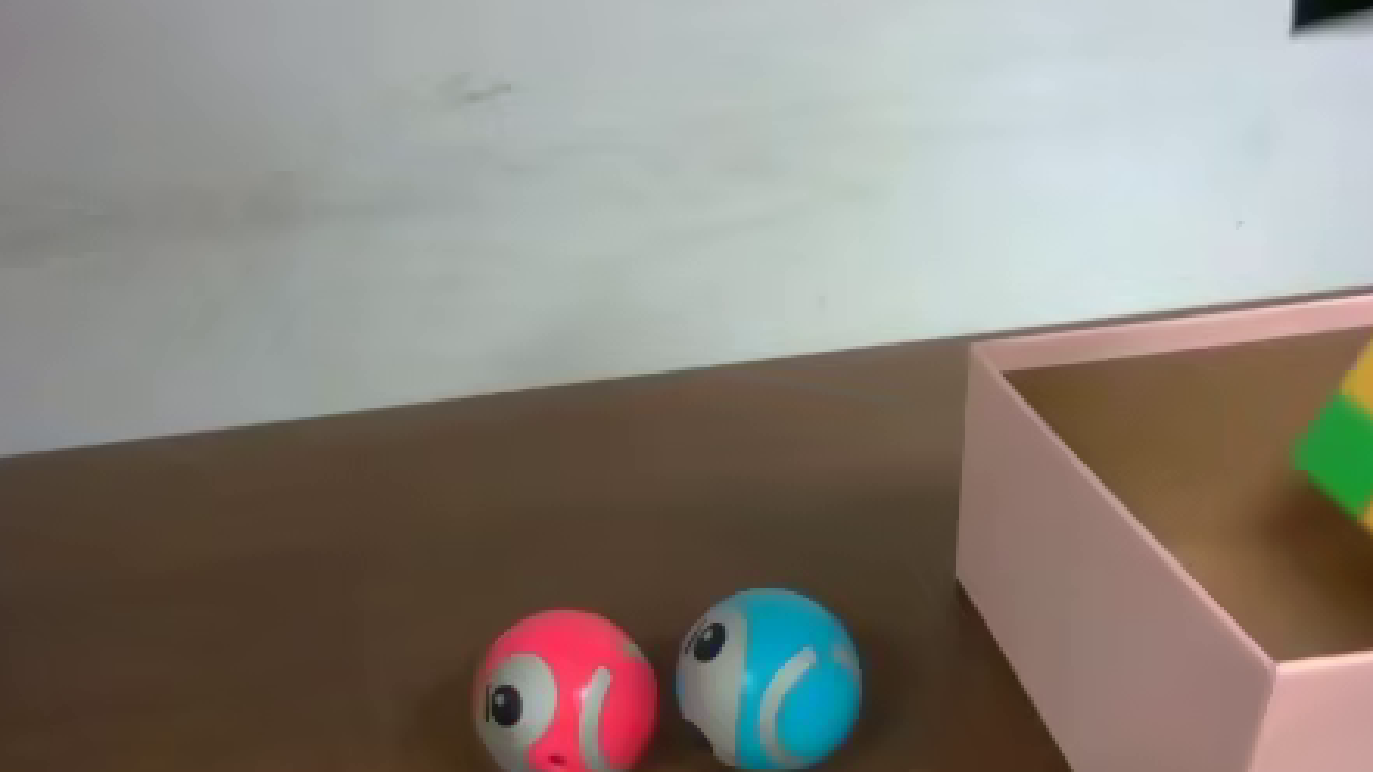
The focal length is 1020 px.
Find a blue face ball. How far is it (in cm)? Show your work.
Position in the image: (767, 670)
Edge pixels: (677, 681), (857, 681)
Size in the image = 857 − 677 = 180 px
Actual size ≈ 5.6 cm
Distance = focal length × actual size / size in the image = 1020 × 5.6 / 180 = 31.7 cm
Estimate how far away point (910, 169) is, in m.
0.582
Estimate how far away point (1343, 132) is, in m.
0.601
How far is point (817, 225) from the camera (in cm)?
59.2
